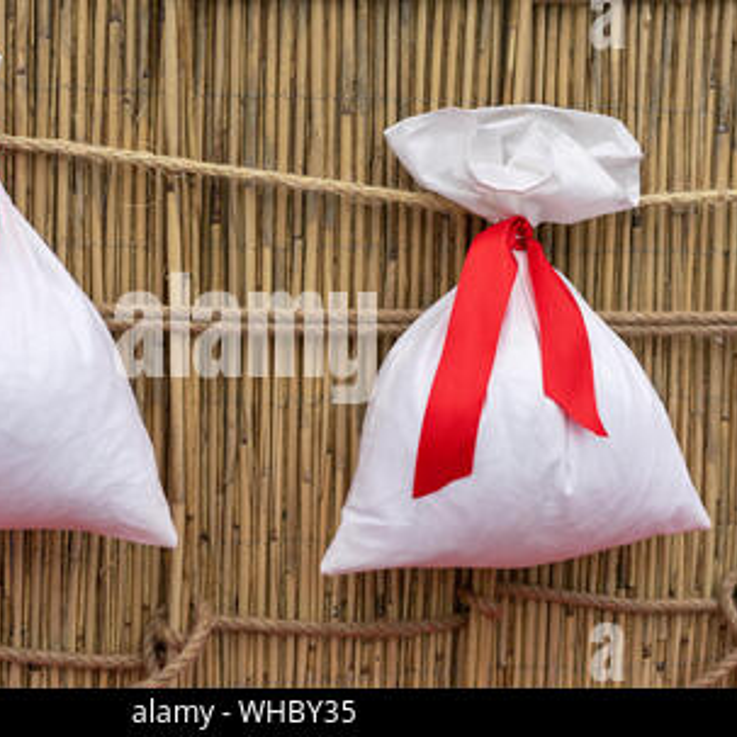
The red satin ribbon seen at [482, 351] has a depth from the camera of 896 millimetres.
